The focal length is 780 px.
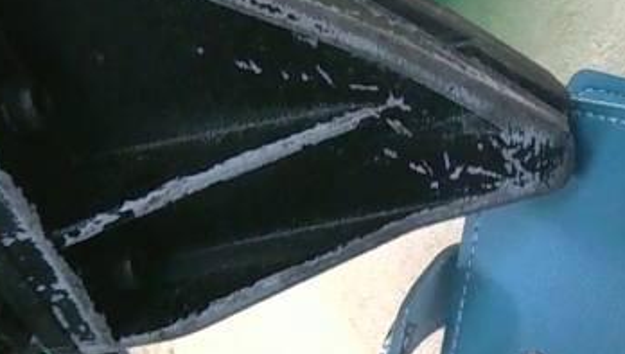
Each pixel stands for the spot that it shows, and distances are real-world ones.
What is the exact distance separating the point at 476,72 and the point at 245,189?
0.040 m

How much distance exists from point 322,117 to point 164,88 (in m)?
0.021

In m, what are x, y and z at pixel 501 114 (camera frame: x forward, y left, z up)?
(0.118, -0.029, 0.010)

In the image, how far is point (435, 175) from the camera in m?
0.125

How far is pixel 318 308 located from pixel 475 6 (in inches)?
4.17

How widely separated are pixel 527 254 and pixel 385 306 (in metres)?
0.082

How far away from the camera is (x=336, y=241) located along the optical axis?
0.127m

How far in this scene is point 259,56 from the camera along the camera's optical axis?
0.111 metres

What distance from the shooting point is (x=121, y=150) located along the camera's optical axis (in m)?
0.118

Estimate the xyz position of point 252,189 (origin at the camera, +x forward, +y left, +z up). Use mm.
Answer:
(125, 9, -2)

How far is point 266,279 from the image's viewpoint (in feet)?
0.408

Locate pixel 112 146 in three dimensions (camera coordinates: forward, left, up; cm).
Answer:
(11.8, 2.7, 0.4)

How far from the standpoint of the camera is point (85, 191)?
0.115m

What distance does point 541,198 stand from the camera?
0.440 feet

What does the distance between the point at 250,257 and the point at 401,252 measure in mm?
88

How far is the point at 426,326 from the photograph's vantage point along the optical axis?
6.04 inches

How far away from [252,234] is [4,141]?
1.55 inches

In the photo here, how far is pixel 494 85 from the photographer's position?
118 millimetres
